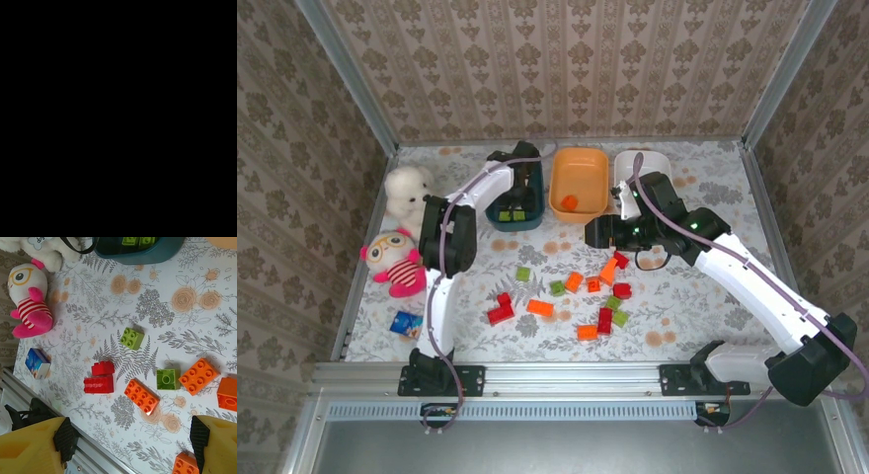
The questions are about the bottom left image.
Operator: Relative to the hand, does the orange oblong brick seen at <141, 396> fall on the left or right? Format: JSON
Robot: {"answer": "right"}
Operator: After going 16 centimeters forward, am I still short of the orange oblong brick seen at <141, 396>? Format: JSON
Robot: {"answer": true}
